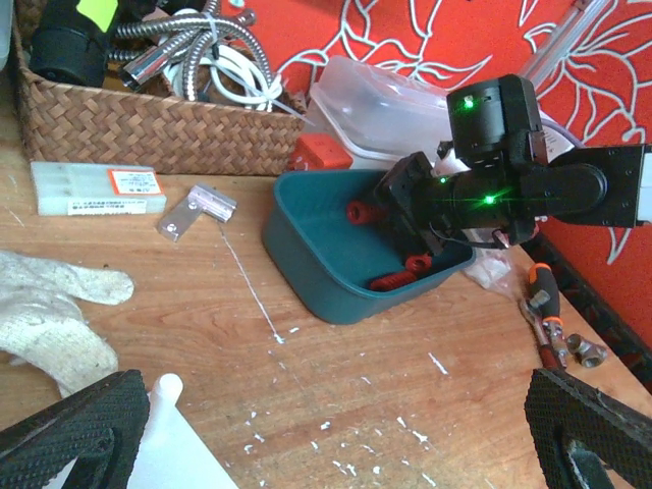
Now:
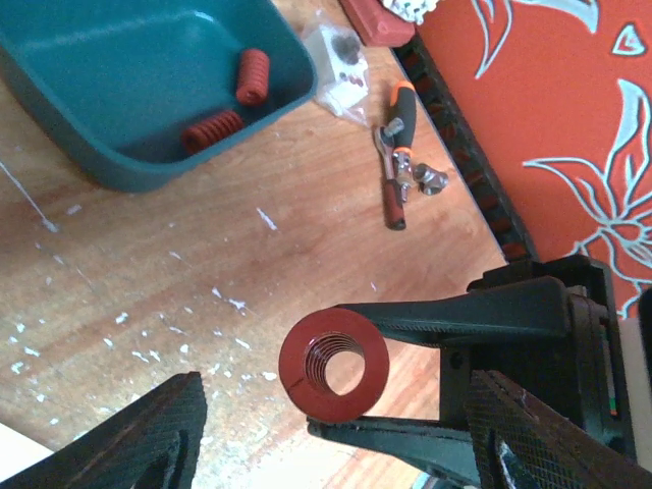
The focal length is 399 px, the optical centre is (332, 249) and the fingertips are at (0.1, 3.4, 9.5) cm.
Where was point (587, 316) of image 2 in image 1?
out of view
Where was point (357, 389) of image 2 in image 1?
out of view
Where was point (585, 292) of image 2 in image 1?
out of view
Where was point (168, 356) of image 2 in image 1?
[363, 473]
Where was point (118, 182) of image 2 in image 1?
[328, 312]
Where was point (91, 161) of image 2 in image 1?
[314, 292]
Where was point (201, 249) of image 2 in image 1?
[386, 379]
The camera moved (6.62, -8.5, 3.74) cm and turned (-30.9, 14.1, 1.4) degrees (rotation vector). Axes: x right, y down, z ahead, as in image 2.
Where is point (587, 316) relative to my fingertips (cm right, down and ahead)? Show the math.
In image 1: out of view, so can't triangulate
Depth by eye ≈ 13.6 cm
Right of the camera = (x - centre x) * depth / focal length = (587 - 332) * 13.6 / 399 = 8.7 cm
Down from the camera = (y - centre y) * depth / focal length = (316 - 249) * 13.6 / 399 = 2.3 cm
From the fingertips = (right, down, depth) - fingertips = (8.7, 2.3, 13.6) - (0.1, 3.4, 9.5) = (8.6, -1.1, 4.1) cm
Would the fingertips close on that exact spot? no
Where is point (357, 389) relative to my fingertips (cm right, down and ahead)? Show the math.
In image 1: out of view, so can't triangulate
Depth by eye ≈ 10.6 cm
Right of the camera = (x - centre x) * depth / focal length = (357 - 332) * 10.6 / 399 = 0.7 cm
Down from the camera = (y - centre y) * depth / focal length = (389 - 249) * 10.6 / 399 = 3.7 cm
From the fingertips = (right, down, depth) - fingertips = (0.7, 3.7, 10.6) - (0.1, 3.4, 9.5) = (0.6, 0.3, 1.1) cm
Would the fingertips close on that exact spot? maybe
